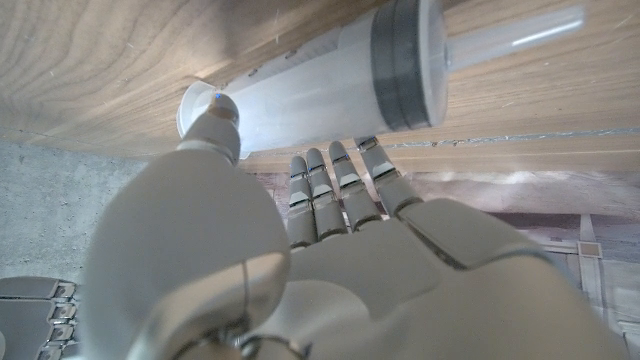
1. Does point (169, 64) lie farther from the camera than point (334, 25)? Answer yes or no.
Yes
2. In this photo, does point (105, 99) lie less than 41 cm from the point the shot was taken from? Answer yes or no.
Yes
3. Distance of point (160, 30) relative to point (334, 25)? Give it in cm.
9.6 cm
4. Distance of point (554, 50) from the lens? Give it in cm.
11.6 cm
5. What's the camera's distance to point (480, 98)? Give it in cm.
17.0 cm
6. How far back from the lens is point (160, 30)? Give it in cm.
12.3 cm
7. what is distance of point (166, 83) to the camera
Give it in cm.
18.4 cm
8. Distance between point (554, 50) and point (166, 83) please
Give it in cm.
25.5 cm
